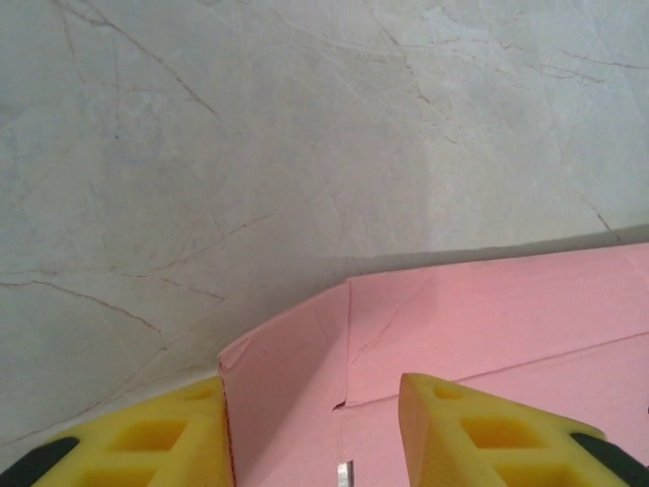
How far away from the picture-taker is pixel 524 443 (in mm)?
66

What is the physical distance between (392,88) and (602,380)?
145 millimetres

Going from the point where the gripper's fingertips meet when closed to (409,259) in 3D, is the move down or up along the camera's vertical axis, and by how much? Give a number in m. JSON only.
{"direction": "up", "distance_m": 0.031}

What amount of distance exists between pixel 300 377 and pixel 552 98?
4.89 inches

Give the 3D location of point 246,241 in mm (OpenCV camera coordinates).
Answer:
(-19, -1, 103)

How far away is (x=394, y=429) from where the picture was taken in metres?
0.126

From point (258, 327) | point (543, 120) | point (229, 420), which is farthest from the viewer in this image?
point (543, 120)

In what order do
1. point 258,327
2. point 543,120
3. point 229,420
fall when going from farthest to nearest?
1. point 543,120
2. point 258,327
3. point 229,420

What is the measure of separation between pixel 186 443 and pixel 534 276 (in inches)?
4.87

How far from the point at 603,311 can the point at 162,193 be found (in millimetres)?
163

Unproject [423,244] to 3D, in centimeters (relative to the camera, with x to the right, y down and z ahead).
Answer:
(3.2, 0.0, 12.2)

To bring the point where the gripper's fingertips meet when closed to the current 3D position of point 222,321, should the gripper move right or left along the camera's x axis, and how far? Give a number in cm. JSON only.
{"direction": "left", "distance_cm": 2.6}

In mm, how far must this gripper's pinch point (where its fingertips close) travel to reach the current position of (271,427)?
26

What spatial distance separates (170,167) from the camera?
0.095 m

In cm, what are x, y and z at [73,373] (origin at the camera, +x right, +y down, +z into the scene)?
(-5.7, 3.0, 9.2)

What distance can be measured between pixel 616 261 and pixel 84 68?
182 mm

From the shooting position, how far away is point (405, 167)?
0.385ft

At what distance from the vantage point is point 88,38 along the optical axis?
0.282 ft

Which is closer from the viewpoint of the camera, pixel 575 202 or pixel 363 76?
pixel 363 76

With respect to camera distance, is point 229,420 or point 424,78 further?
point 424,78

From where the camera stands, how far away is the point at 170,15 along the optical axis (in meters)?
0.091

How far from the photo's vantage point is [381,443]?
0.125 meters

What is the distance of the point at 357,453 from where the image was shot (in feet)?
0.401

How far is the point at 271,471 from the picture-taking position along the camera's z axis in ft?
0.366

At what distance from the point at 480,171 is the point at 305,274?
0.217ft

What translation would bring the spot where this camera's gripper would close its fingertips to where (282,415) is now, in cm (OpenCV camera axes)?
(-1.1, 1.2, 1.7)

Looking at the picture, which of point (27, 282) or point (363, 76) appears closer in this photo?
point (27, 282)
